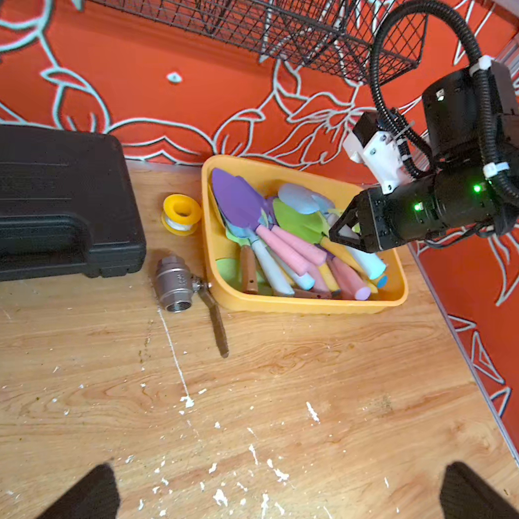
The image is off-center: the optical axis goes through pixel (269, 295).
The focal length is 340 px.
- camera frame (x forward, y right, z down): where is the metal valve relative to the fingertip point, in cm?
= (34.1, -13.0, -5.8)
